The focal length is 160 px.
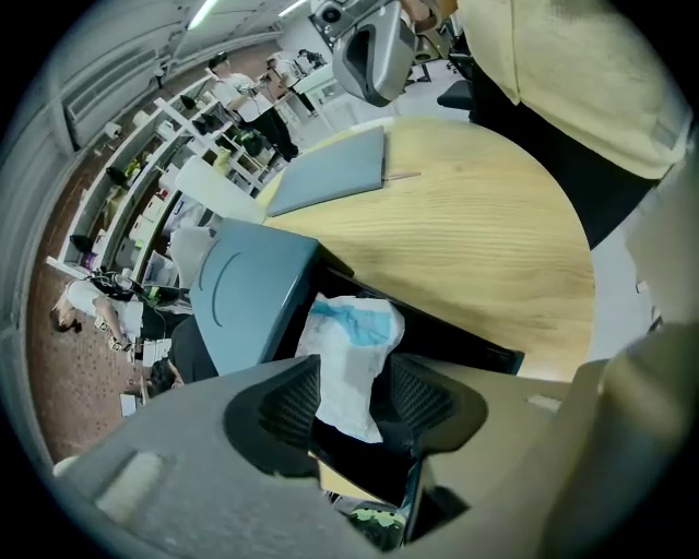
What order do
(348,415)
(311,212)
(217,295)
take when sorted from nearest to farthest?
(348,415), (217,295), (311,212)

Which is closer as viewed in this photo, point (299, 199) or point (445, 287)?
point (445, 287)

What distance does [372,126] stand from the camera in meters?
0.27

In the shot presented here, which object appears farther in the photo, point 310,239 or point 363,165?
point 363,165

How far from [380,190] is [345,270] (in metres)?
0.12

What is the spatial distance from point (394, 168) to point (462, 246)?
0.475ft

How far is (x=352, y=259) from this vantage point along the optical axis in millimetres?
182

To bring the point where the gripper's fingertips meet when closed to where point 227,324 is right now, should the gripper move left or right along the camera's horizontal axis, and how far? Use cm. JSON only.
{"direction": "left", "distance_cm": 12.7}

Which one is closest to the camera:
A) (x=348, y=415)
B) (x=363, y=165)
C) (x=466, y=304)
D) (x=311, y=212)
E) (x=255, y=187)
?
(x=348, y=415)

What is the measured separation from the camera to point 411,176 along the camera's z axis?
186mm

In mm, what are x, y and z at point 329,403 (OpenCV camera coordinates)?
(-18, 103, 113)

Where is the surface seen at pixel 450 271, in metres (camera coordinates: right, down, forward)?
(0.089, -0.004, 0.135)

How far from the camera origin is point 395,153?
21.2 centimetres

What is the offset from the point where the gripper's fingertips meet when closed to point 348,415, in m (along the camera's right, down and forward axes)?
(-0.010, 0.047, -0.012)

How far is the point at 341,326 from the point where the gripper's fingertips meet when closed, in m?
0.03

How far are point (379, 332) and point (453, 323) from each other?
0.210 feet

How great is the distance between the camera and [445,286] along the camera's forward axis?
0.438ft

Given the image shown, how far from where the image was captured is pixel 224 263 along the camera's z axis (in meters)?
0.18

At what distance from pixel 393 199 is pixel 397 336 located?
157 millimetres

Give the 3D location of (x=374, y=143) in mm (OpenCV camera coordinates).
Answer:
(36, -210, 217)

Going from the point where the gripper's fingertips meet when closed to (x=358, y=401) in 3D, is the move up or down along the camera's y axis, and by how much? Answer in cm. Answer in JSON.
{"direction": "down", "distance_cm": 3.5}

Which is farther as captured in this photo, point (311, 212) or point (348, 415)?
point (311, 212)

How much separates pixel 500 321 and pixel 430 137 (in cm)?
27.1

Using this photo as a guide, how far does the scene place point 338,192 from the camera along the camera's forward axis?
21.4cm

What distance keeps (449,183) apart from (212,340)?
317 mm

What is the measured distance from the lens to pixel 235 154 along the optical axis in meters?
1.67

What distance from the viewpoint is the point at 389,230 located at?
175mm
